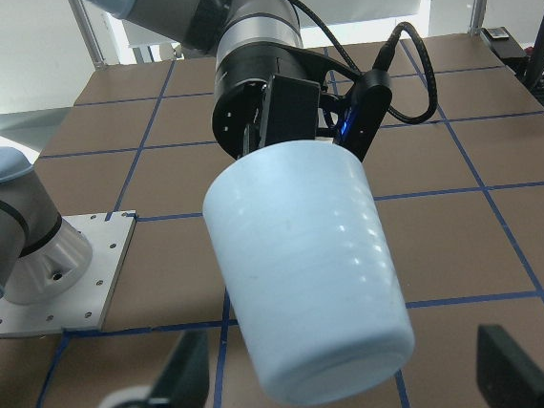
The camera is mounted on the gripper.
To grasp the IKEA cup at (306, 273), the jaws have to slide left.
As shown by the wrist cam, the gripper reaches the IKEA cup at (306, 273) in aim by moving up.
